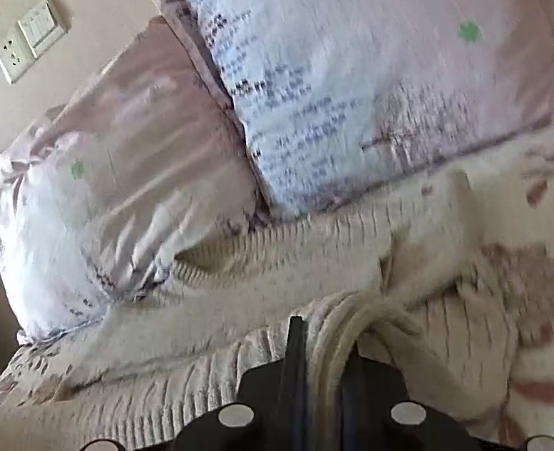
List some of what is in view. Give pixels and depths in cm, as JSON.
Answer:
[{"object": "sweater", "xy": [251, 275], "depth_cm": 48.7}, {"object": "wall switch", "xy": [30, 33], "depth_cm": 61.4}]

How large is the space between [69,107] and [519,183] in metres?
0.56

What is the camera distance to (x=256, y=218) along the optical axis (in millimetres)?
562

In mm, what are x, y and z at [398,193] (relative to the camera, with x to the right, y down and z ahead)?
(135, -36, 473)

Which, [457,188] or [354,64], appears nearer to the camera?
[457,188]

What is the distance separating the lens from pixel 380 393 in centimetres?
8.9

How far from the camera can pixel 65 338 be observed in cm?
66.8

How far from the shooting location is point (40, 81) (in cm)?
64.9

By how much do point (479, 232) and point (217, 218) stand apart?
31.8 cm

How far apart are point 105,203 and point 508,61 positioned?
20.37 inches

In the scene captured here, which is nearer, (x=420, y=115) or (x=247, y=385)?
(x=247, y=385)

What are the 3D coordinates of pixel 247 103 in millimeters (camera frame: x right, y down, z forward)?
(-38, -149, 524)

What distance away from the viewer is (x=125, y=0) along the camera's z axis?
0.56 m

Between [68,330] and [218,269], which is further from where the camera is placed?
[68,330]

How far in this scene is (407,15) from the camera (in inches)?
16.11

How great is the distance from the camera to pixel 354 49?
17.34 inches

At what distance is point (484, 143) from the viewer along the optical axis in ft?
1.48

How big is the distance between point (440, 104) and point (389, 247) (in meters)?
0.18
